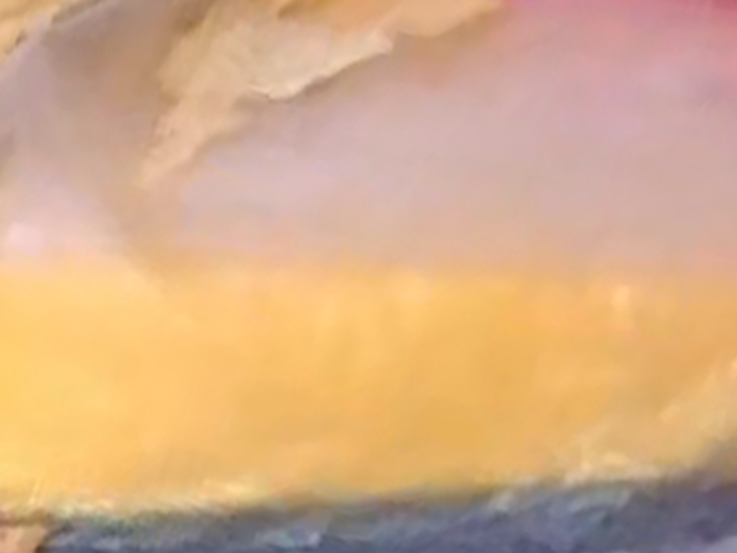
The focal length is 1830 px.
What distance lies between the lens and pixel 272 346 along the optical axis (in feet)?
1.608

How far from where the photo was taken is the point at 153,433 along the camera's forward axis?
494mm

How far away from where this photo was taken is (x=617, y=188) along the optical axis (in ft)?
1.687

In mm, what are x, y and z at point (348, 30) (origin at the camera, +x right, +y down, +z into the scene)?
(-6, -73, 537)

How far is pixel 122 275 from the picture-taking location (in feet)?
1.591

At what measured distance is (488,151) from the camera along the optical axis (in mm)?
519

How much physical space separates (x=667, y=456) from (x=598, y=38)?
138mm

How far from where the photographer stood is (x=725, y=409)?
0.497 metres

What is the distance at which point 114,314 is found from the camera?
48.6cm

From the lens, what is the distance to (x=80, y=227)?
0.483m

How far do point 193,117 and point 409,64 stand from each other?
0.066m

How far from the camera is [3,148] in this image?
0.477 meters

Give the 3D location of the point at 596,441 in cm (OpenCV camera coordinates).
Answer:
(6.2, 4.5, 49.6)

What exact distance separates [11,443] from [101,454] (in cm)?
2.4

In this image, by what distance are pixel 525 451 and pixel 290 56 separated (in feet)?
0.434

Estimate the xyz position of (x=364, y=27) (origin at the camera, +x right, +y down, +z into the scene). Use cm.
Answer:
(-0.1, -7.4, 53.8)
